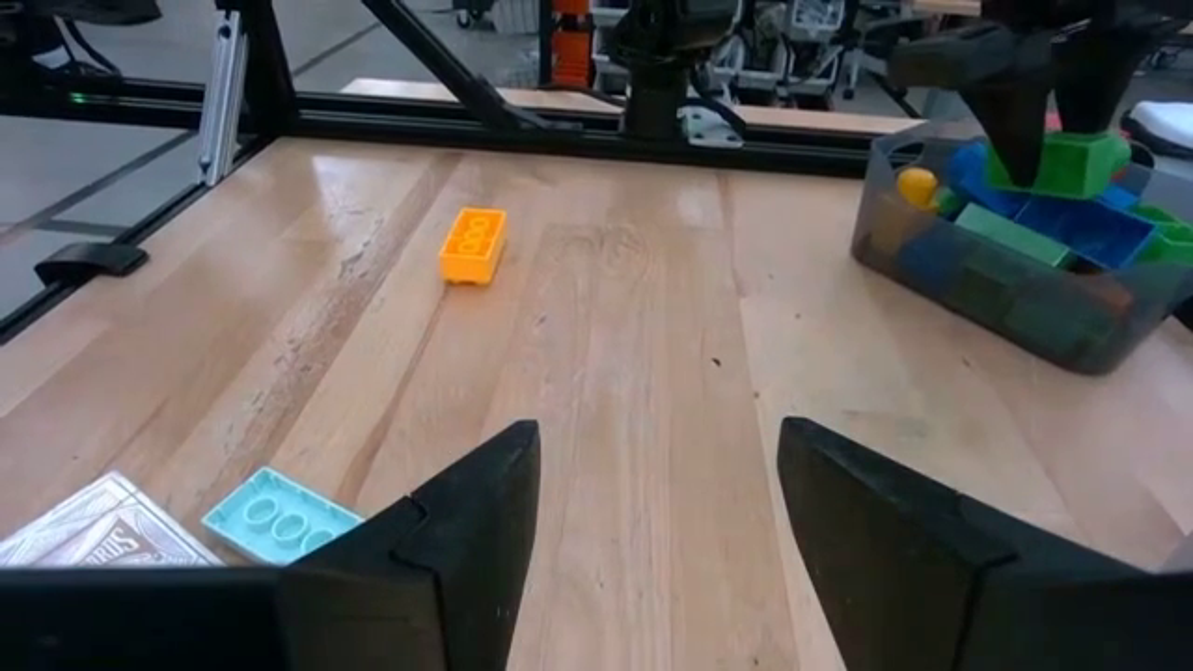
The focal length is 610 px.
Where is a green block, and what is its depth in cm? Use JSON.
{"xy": [1083, 159], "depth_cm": 33.2}
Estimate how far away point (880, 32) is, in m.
3.468
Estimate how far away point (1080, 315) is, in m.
0.342
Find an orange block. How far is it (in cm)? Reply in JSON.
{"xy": [470, 254], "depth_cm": 39.2}
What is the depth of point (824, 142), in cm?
58.4
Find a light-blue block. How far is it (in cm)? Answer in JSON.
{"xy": [274, 520], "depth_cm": 24.4}
